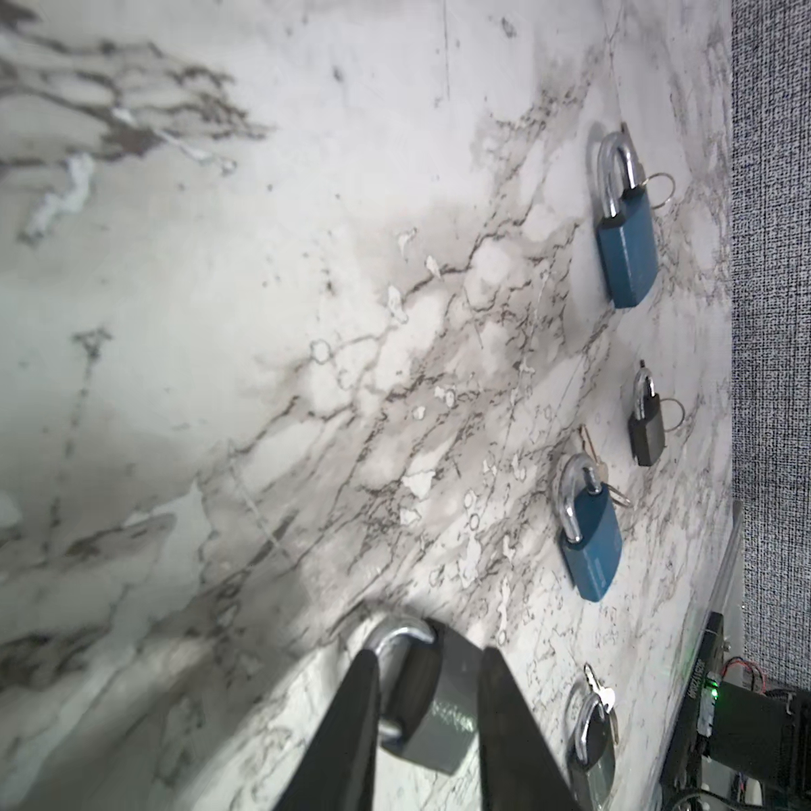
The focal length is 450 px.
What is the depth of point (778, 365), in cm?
55.3
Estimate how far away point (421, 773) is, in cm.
13.4
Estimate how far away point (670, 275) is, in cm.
31.5
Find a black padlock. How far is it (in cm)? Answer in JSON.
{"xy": [593, 736], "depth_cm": 21.9}
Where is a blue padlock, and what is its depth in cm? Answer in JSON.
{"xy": [584, 508], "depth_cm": 20.2}
